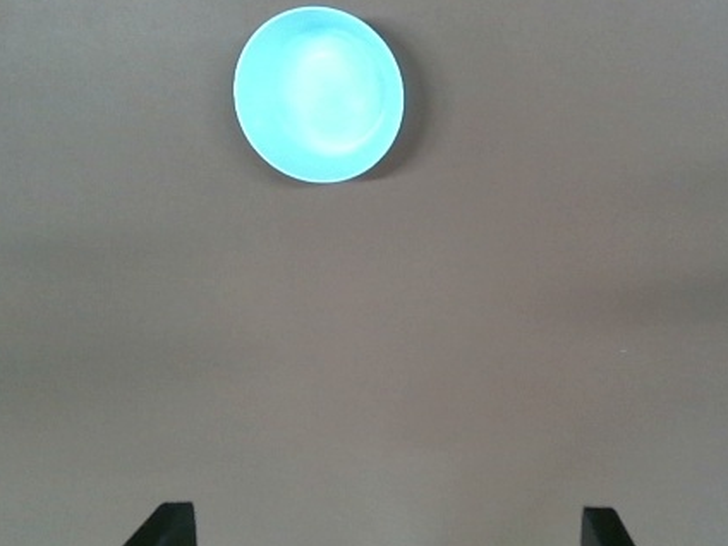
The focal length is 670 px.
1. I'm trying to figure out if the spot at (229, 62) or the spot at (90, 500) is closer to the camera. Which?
The spot at (229, 62)
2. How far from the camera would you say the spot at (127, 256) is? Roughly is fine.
58 centimetres
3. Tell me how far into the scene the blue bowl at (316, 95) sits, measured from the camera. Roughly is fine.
51 centimetres
